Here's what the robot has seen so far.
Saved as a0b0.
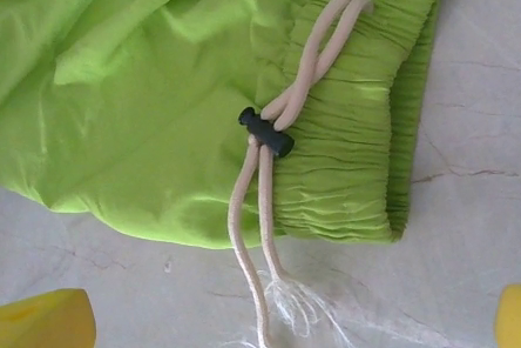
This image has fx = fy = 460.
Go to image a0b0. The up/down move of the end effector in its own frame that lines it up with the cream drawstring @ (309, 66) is 2.1cm up.
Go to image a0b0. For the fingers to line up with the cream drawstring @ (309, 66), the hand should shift 0.7cm to the right.
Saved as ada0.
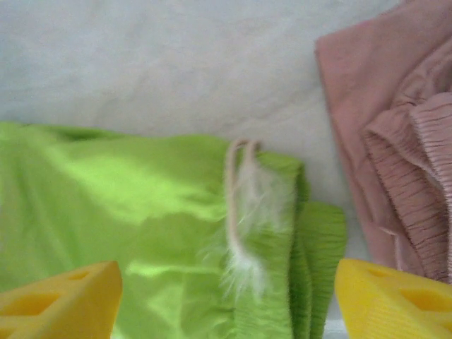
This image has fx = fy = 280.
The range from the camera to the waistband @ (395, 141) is 20.3cm.
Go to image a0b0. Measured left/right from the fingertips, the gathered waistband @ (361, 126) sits 2.7cm to the right.
